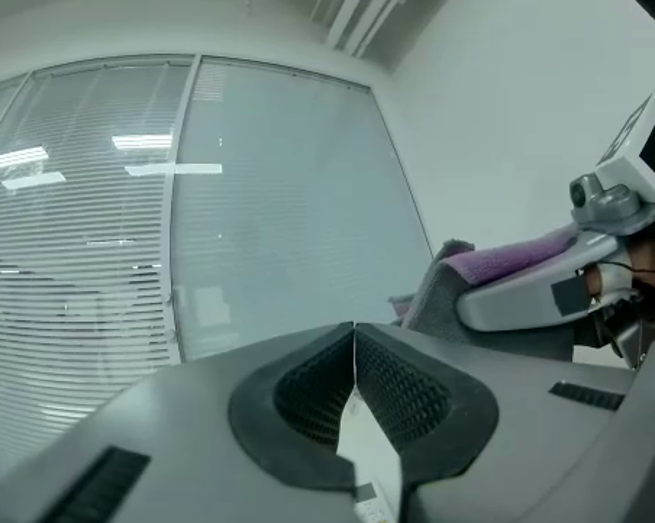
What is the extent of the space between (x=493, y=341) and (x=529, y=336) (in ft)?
0.078

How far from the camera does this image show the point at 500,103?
0.645 metres

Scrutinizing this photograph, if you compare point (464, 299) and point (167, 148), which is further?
point (167, 148)

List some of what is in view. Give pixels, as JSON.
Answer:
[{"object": "remote", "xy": [374, 516]}]

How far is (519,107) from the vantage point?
582 mm

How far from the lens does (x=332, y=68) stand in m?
1.056

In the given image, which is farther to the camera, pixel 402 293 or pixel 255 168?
pixel 402 293

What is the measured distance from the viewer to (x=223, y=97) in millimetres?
797

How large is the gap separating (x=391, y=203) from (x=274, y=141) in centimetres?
62.4

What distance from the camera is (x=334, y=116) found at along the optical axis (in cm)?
99.6

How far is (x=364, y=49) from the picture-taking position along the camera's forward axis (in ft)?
3.739

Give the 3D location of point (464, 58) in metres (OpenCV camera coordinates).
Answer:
(0.727, -1.081, 0.725)

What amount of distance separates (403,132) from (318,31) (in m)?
1.067

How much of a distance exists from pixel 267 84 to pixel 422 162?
958 mm

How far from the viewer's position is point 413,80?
1046 millimetres

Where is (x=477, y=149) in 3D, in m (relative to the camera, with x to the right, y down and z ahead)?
(0.708, -0.511, 0.798)

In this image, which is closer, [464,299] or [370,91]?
[464,299]

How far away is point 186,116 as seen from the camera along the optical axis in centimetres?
72.3
